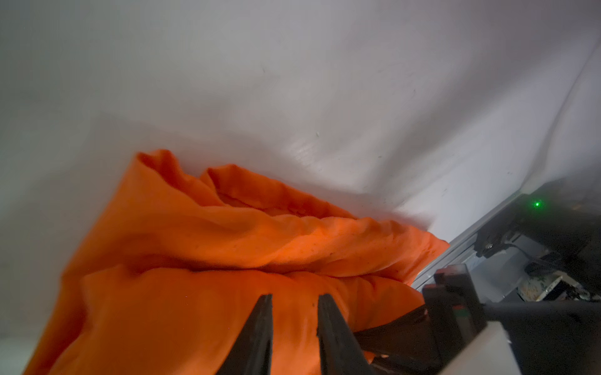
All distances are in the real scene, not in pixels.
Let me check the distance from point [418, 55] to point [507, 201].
32.4cm.

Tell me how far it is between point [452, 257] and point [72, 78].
43.1cm.

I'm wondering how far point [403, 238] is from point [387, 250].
1.9cm.

